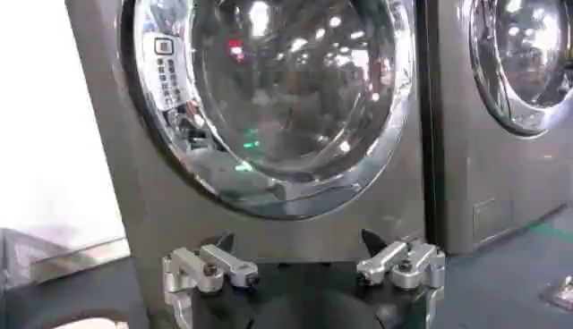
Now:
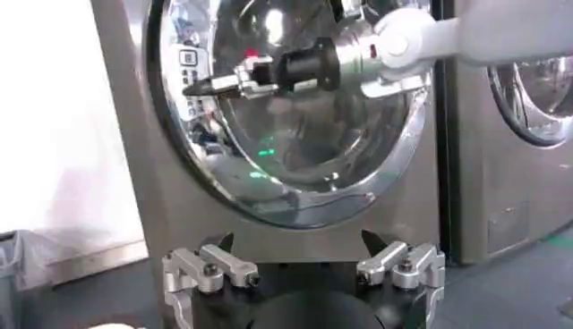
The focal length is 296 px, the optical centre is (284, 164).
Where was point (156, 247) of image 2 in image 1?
[135, 242]
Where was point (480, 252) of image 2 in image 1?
[466, 243]
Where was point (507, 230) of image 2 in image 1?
[491, 220]
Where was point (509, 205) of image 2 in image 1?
[494, 195]
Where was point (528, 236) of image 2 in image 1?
[512, 226]
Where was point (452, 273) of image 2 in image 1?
hidden
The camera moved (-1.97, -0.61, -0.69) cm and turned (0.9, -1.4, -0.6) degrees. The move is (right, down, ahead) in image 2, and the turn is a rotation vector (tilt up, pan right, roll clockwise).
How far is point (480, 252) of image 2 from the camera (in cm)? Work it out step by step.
Match in image 1: (466, 243)
Lens distortion: small
Corrected for the turn = (466, 243) rotated by (-0.9, 1.4, 0.6) degrees = (476, 251)
Disparity in x = 476 - 480 = -4 px, too small to triangulate
Depth: about 81.7 cm
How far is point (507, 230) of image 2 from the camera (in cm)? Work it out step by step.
Match in image 1: (491, 220)
Lens distortion: small
Corrected for the turn = (491, 220) rotated by (-0.9, 1.4, 0.6) degrees = (502, 228)
Disparity in x = 502 - 507 = -5 px, too small to triangulate
Depth: about 84.7 cm
